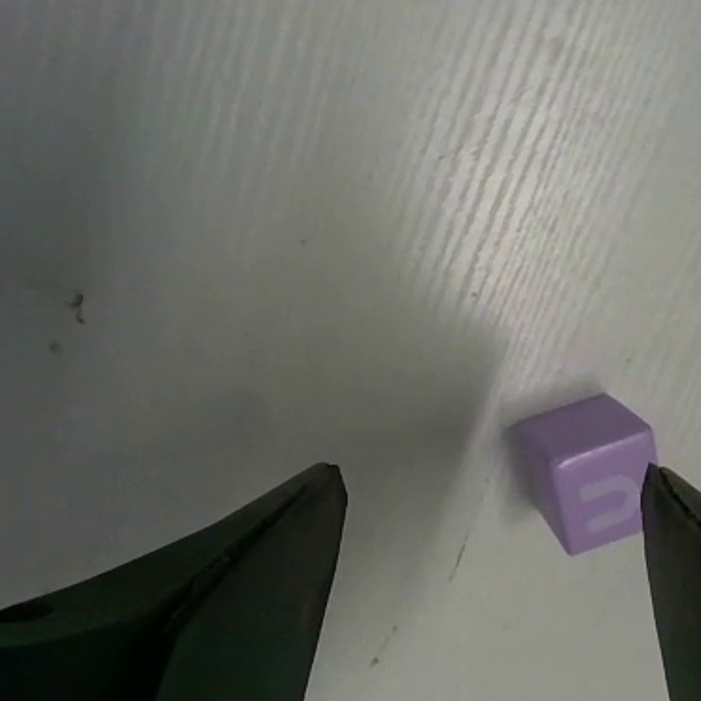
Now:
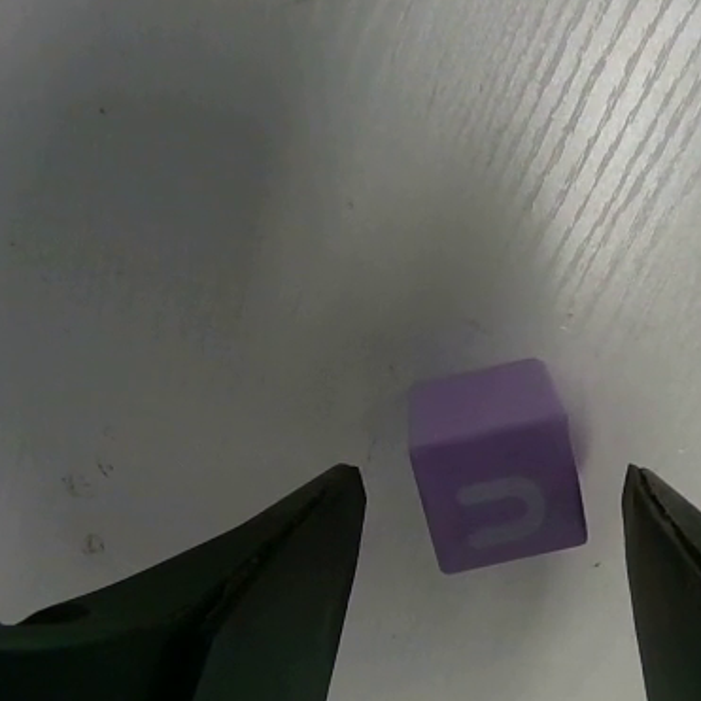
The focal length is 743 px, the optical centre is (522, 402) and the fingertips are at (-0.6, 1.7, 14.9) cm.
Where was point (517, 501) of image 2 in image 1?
[620, 494]
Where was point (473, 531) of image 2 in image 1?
[590, 519]
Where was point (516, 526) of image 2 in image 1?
[618, 513]
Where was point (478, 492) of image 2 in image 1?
[595, 488]
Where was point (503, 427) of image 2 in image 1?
[610, 440]
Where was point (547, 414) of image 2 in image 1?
[638, 429]
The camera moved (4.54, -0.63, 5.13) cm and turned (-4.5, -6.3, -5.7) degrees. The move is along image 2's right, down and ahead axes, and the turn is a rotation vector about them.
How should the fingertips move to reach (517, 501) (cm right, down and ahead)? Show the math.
Match in image 1: (620, 494)
Lens distortion: small
Without the rotation = (620, 494) rotated by (4.5, 6.3, 5.7) degrees = (697, 450)
Disparity in x = 697 − 517 = 180 px
Pixels from centre = 697 − 522 = 175 px
Depth = (focal length × move right − pixels from centre × move ahead) / disparity = (743 × 4.54 − 175 × 5.13) / 180 = (3373.22 − 897.75) / 180 = 2475.47 / 180 = 13.8 cm
Right of the camera = (x − centre x) × depth / focal length = (517 − 522) × 13.8 / 743 = -0.1 cm
Down from the camera = (y − centre y) × depth / focal length = (501 − 402) × 13.8 / 743 = 1.8 cm
Offset = (right, down, depth) − fingertips = (-0.1, 1.8, 13.8) − (-0.6, 1.7, 14.9) = (0.5, 0.1, -1.1) cm
Between the fingers? yes
